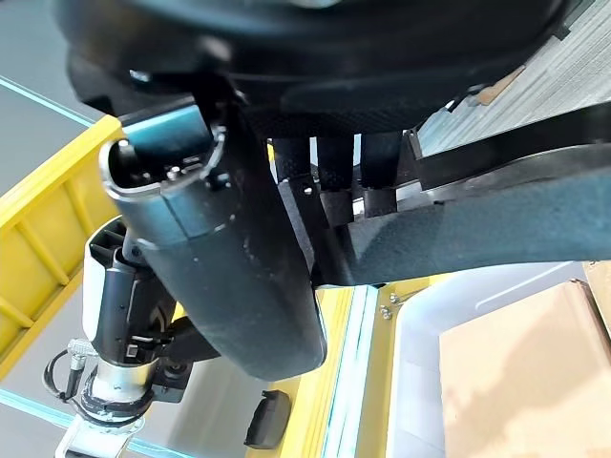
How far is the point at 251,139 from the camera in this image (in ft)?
0.213

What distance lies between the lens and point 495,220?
0.252 feet

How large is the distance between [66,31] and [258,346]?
0.256 ft

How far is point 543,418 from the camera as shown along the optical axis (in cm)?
37.8

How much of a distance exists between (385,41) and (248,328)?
6.9 cm

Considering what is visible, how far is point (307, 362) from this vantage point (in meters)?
0.091

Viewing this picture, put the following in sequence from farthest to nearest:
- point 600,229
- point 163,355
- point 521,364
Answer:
1. point 521,364
2. point 163,355
3. point 600,229

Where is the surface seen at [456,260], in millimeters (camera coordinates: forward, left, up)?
(84, -44, -7)

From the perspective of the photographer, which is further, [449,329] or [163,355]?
[449,329]

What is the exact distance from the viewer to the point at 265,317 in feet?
0.249

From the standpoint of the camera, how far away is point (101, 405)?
0.811 ft

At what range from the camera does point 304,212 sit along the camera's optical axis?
105mm

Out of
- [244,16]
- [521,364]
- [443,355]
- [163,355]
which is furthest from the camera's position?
[443,355]

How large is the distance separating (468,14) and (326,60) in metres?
0.022

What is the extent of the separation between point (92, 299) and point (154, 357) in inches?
2.68

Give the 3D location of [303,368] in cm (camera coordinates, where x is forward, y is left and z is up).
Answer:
(9.3, 0.0, -4.3)

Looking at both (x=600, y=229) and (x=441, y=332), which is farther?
(x=441, y=332)

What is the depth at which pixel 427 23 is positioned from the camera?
0.044 meters

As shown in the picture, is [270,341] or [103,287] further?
[103,287]

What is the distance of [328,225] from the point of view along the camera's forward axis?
4.03 inches

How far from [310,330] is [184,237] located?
0.048 meters

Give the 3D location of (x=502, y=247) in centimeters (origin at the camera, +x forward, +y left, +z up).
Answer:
(7.9, -5.4, -0.3)

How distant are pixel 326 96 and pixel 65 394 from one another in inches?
13.62
